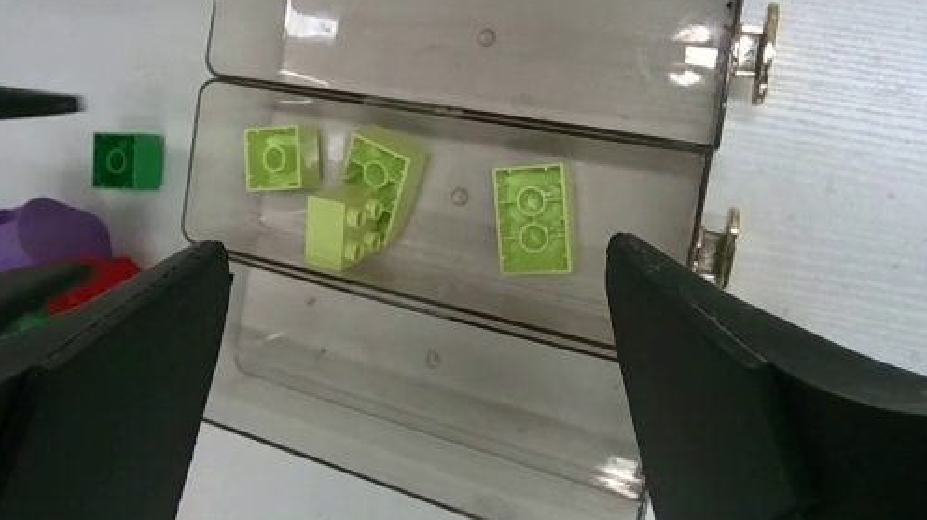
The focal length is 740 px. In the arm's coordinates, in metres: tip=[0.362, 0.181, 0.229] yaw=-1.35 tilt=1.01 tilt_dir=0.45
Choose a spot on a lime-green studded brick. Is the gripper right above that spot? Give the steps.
Lime-green studded brick: pixel (536, 245)
Spot straight below the gripper: (575, 237)
Gap right in the picture ~ -0.017 m
Gap up in the picture ~ -0.003 m
Picture right, in the arm's axes = (cos(yaw), sin(yaw)) = (cos(-1.35), sin(-1.35)) = (0.219, -0.976)
Picture up, in the arm's axes = (-sin(yaw), cos(yaw)) = (0.976, 0.219)
Move = gap right * picture right + gap up * picture up = -0.017 * (0.219, -0.976) + (-0.003) * (0.976, 0.219) = (-0.007, 0.016) m
Target = tip + move = (0.362, 0.181) + (-0.007, 0.016) = (0.355, 0.197) m
Distance to move = sqrt((-0.007)**2 + 0.016**2) = 0.017 m
Lined up (within 0.02 m)? 0.017 < 0.02, so yes
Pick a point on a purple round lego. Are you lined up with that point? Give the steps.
Purple round lego: pixel (41, 232)
Spot straight below the gripper: (575, 237)
Gap right in the picture ~ -0.280 m
Gap up in the picture ~ 0.005 m
Picture right, in the arm's axes = (cos(yaw), sin(yaw)) = (cos(-1.35), sin(-1.35)) = (0.219, -0.976)
Picture up, in the arm's axes = (-sin(yaw), cos(yaw)) = (0.976, 0.219)
Move = gap right * picture right + gap up * picture up = -0.280 * (0.219, -0.976) + 0.005 * (0.976, 0.219) = (-0.056, 0.274) m
Target = tip + move = (0.362, 0.181) + (-0.056, 0.274) = (0.306, 0.455) m
Distance to move = sqrt((-0.056)**2 + 0.274**2) = 0.280 m
Lined up (within 0.02 m)? 0.280 >= 0.02, so no
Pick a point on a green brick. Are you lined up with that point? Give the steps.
Green brick: pixel (129, 161)
Spot straight below the gripper: (575, 237)
Gap right in the picture ~ -0.243 m
Gap up in the picture ~ 0.043 m
Picture right, in the arm's axes = (cos(yaw), sin(yaw)) = (cos(-1.35), sin(-1.35)) = (0.219, -0.976)
Picture up, in the arm's axes = (-sin(yaw), cos(yaw)) = (0.976, 0.219)
Move = gap right * picture right + gap up * picture up = -0.243 * (0.219, -0.976) + 0.043 * (0.976, 0.219) = (-0.011, 0.247) m
Target = tip + move = (0.362, 0.181) + (-0.011, 0.247) = (0.351, 0.428) m
Distance to move = sqrt((-0.011)**2 + 0.247**2) = 0.247 m
Lined up (within 0.02 m)? 0.247 >= 0.02, so no
